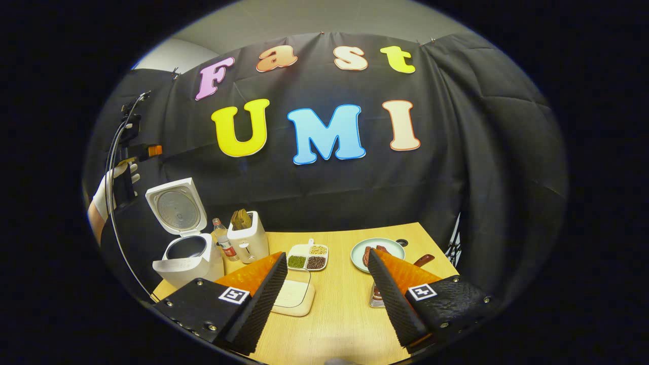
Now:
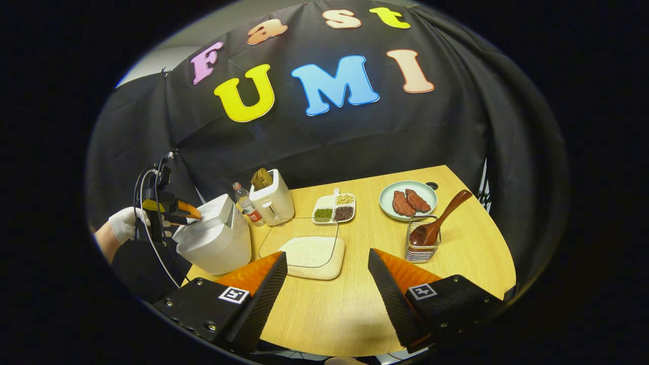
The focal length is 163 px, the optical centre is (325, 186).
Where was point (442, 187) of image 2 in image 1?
[412, 243]
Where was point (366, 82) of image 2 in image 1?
[356, 136]
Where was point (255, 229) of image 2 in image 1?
[228, 263]
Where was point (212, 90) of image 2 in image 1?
[210, 113]
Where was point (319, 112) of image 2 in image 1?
[306, 162]
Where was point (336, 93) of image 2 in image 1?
[325, 144]
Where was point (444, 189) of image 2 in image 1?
[413, 246]
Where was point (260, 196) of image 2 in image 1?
[238, 237]
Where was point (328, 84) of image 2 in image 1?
[320, 133]
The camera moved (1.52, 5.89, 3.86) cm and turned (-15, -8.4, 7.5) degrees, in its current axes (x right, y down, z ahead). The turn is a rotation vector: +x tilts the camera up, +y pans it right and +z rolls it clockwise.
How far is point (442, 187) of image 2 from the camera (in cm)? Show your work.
Match in image 1: (412, 243)
Lens distortion: too large to triangulate
Depth by eye ≈ 51.3 cm
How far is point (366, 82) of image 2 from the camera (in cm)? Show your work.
Match in image 1: (356, 136)
Lens distortion: too large to triangulate
Depth by eye ≈ 57.0 cm
